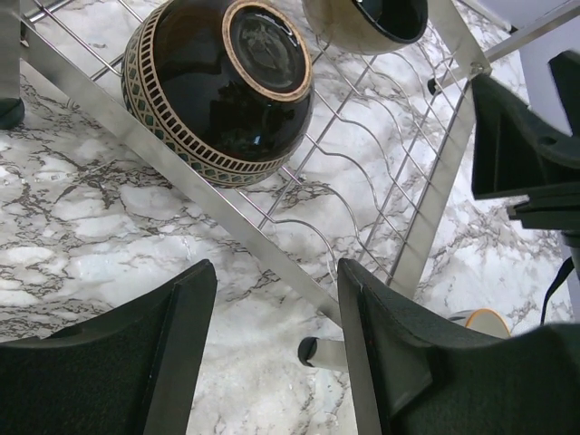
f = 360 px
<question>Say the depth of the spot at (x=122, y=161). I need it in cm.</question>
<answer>23.0 centimeters.</answer>
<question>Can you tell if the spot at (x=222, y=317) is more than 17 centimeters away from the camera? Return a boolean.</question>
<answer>True</answer>
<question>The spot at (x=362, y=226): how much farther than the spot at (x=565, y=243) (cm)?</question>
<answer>15.4 centimeters.</answer>
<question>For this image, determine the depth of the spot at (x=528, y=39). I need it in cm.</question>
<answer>38.0 centimeters.</answer>
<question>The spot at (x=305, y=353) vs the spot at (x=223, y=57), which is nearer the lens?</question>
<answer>The spot at (x=223, y=57).</answer>
